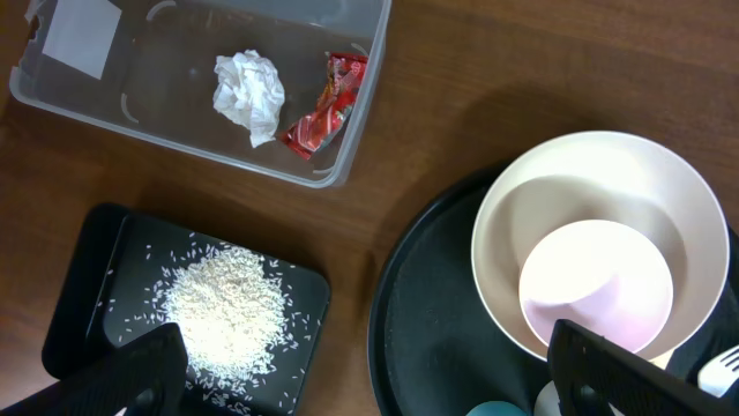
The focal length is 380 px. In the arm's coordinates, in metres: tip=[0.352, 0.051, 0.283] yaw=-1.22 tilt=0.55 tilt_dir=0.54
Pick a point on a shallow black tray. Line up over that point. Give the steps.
Shallow black tray: at (447, 363)
Going straight down, the gripper lands at: (401, 267)
Gap right in the picture ≈ 0.046 m
Gap up in the picture ≈ -0.095 m
Picture right, in the arm's axes = (cos(yaw), sin(yaw)) = (cos(-1.22), sin(-1.22)) = (0.344, -0.939)
Picture up, in the arm's axes = (-sin(yaw), cos(yaw)) = (0.939, 0.344)
Move = gap right * picture right + gap up * picture up = 0.046 * (0.344, -0.939) + (-0.095) * (0.939, 0.344) = (-0.073, -0.076) m
Target = tip + move = (0.352, 0.051) + (-0.073, -0.076) = (0.279, -0.025) m
Distance to move = sqrt((-0.073)^2 + (-0.076)^2) = 0.105 m
Lined up to begin with (within 0.02 m)? 0.105 >= 0.02, so no
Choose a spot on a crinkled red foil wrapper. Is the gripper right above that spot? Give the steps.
Crinkled red foil wrapper: at (312, 133)
Going straight down, the gripper lands at: (401, 267)
Gap right in the picture ≈ -0.087 m
Gap up in the picture ≈ 0.131 m
Picture right, in the arm's axes = (cos(yaw), sin(yaw)) = (cos(-1.22), sin(-1.22)) = (0.344, -0.939)
Picture up, in the arm's axes = (-sin(yaw), cos(yaw)) = (0.939, 0.344)
Move = gap right * picture right + gap up * picture up = -0.087 * (0.344, -0.939) + 0.131 * (0.939, 0.344) = (0.093, 0.127) m
Target = tip + move = (0.352, 0.051) + (0.093, 0.127) = (0.445, 0.178) m
Distance to move = sqrt(0.093^2 + 0.127^2) = 0.157 m
Lined up (within 0.02 m)? 0.157 >= 0.02, so no
